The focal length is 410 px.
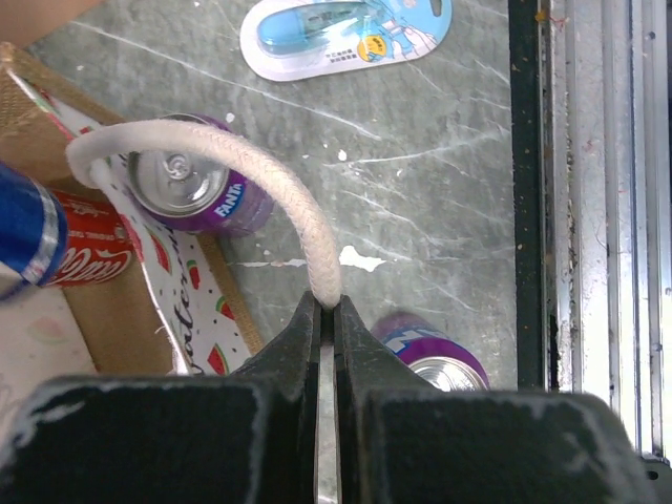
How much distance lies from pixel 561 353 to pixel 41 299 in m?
0.395

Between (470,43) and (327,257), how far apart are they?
11.10 inches

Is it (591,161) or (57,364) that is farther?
(591,161)

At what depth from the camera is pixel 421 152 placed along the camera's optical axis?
1.058 feet

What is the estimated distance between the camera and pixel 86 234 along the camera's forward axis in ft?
0.850

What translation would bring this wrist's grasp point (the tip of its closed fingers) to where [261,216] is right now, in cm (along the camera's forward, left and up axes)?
(14.2, 5.3, 4.6)

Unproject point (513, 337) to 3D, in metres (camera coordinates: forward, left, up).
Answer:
(0.318, -0.139, -0.064)

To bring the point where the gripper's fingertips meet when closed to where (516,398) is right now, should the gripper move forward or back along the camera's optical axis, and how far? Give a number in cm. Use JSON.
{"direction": "back", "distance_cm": 11.5}

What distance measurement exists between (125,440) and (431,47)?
0.353 metres

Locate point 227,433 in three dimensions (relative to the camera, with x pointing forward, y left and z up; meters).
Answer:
(0.032, 0.008, -0.014)

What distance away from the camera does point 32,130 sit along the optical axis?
8.24 inches

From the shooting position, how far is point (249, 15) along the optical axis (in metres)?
0.325

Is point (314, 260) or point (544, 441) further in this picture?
point (314, 260)

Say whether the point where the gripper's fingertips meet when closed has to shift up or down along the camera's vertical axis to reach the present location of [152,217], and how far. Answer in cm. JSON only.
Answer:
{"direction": "up", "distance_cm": 3.9}

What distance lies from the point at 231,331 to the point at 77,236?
119 millimetres

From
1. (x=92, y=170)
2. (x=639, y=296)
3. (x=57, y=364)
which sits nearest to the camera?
(x=92, y=170)

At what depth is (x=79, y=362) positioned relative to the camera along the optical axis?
30.8 centimetres

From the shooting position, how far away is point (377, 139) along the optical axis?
0.324m

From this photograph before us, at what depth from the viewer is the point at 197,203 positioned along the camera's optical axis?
0.212 m

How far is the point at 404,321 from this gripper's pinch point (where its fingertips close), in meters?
0.180

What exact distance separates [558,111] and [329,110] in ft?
0.592

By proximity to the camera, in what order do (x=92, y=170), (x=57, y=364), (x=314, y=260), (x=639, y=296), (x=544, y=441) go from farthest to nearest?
(x=639, y=296) > (x=57, y=364) > (x=92, y=170) > (x=314, y=260) > (x=544, y=441)

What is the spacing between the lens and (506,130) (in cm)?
32.2

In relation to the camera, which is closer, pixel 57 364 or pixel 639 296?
pixel 57 364

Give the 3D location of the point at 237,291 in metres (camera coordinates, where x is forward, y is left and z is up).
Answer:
(0.320, 0.076, -0.028)

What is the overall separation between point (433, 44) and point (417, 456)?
34.9 cm

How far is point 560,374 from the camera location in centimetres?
31.6
